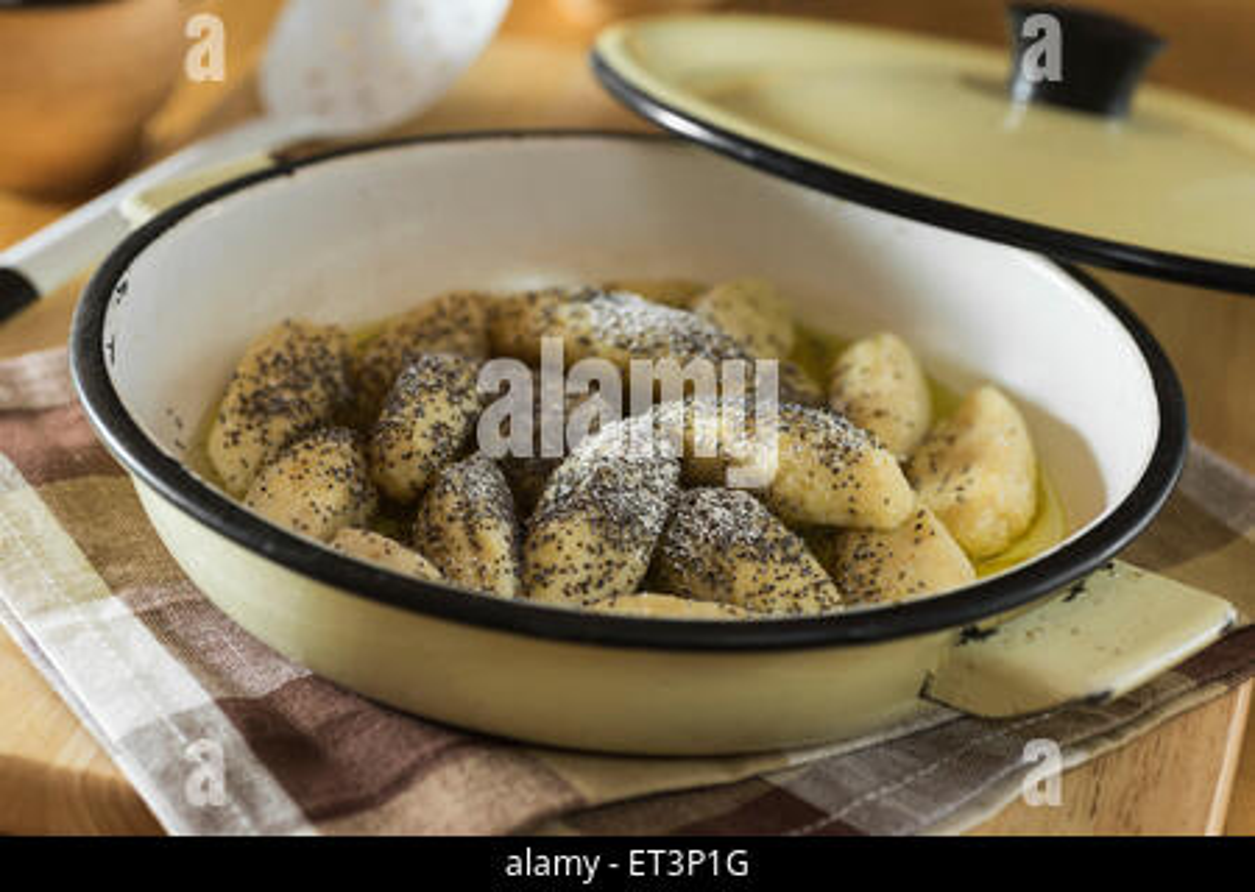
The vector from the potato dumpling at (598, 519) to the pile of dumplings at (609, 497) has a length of 0.007 metres.
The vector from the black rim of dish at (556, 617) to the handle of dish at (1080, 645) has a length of 0.108 metres.
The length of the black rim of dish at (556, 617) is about 0.193 metres.
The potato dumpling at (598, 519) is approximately 0.026 metres in width.
